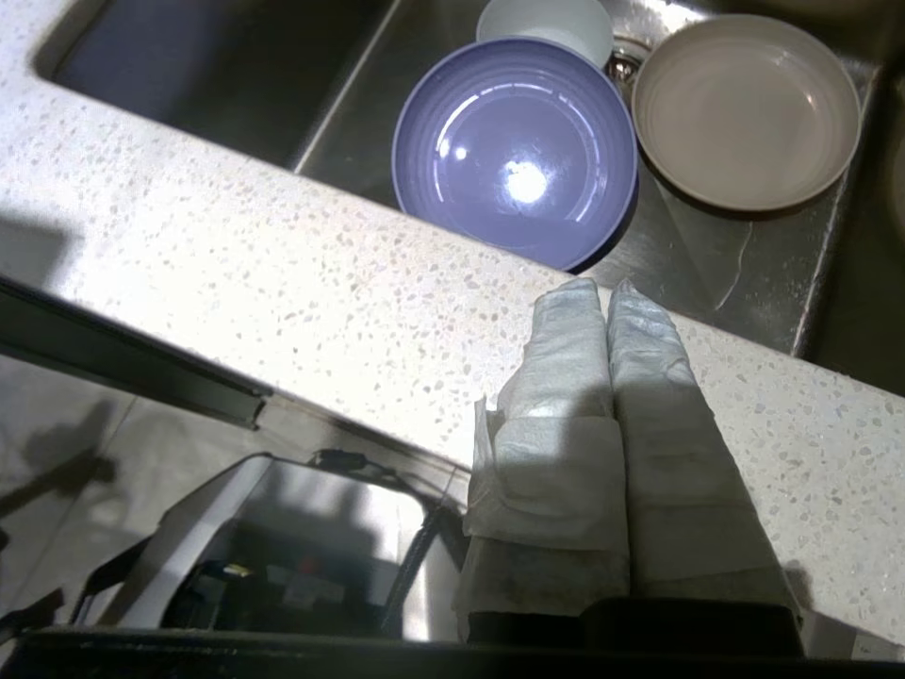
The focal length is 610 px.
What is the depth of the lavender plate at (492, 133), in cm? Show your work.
Physical size ≈ 19.3 cm
Edge pixels: (406, 102), (635, 184)
Apparent size = √((635 − 406)² + (184 − 102)²) = 243 px
Depth = focal length × physical size / apparent size = 610 × 19.3 / 243 = 48.4 cm
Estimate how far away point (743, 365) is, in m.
0.270
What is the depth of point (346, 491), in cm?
84.1
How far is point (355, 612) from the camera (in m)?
0.798
